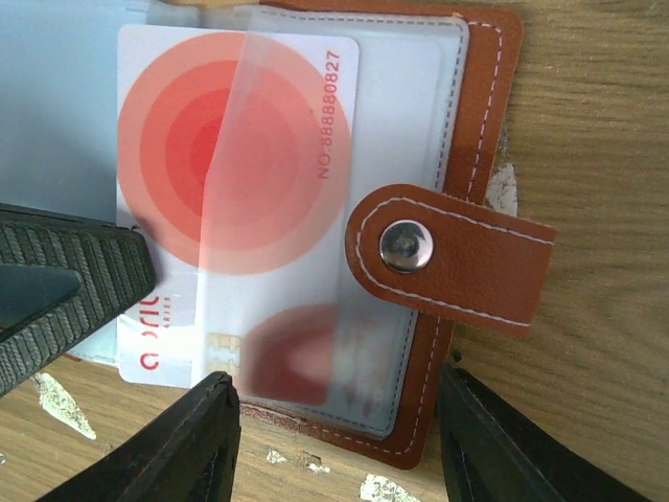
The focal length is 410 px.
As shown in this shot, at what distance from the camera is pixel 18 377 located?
0.09 meters

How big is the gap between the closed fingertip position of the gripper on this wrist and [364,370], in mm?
8

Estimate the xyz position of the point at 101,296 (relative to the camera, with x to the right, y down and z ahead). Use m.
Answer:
(-0.053, 0.010, 0.091)

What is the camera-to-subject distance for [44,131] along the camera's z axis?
11.3 cm

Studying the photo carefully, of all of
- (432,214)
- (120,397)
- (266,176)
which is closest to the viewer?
(432,214)

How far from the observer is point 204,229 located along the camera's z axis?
0.10 m

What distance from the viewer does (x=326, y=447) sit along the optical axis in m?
0.11

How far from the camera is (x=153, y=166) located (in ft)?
0.31

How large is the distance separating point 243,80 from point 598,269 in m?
0.09

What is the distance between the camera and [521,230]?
2.71 inches

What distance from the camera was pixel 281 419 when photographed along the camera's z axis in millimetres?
103

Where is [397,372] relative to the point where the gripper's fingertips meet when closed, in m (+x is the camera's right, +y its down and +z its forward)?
(0.014, -0.005, 0.000)

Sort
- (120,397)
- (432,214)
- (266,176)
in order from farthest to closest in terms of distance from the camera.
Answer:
(120,397), (266,176), (432,214)

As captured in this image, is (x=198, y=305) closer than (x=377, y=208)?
No

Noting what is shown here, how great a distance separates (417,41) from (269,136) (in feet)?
0.12

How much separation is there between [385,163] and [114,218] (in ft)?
0.24

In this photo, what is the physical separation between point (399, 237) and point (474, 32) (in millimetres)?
46

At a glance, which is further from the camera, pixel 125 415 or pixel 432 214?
pixel 125 415

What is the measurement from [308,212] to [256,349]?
1.39 inches

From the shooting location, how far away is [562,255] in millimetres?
86

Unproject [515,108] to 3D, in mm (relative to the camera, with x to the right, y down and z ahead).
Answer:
(38, -31, 86)

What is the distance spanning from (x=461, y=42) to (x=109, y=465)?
0.10 meters

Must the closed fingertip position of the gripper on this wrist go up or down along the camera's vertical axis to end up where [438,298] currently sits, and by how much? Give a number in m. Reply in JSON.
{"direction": "up", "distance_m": 0.025}

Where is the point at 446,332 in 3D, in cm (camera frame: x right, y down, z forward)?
(2.5, 1.8, 9.2)

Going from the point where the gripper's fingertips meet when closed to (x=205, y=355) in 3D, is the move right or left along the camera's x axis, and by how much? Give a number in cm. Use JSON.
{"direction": "left", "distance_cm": 3.3}

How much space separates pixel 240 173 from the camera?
3.66 inches

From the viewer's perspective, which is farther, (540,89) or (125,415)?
(125,415)
